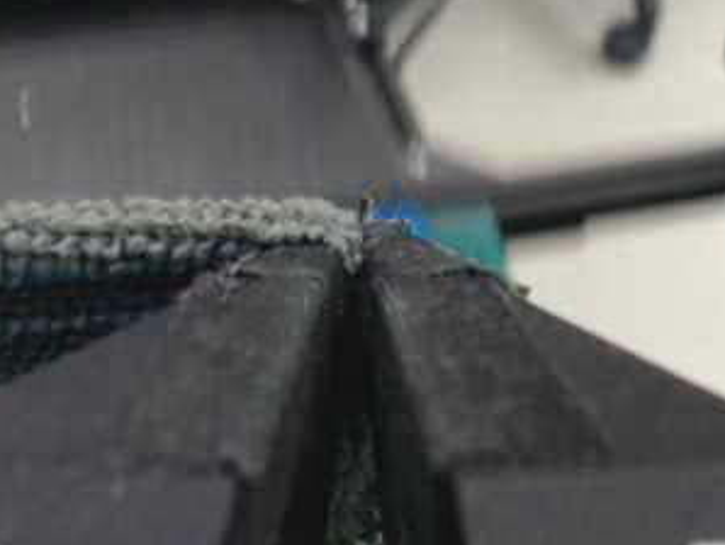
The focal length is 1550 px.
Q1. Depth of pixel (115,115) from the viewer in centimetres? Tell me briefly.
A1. From where the picture was taken, pixel (115,115) is about 51.6 centimeters away.

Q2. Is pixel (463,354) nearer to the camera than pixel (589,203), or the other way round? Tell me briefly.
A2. In the comparison between pixel (589,203) and pixel (463,354), the closer to the camera is pixel (463,354).

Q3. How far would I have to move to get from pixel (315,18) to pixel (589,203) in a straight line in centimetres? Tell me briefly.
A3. The straight-line distance between pixel (315,18) and pixel (589,203) is 14.2 centimeters.

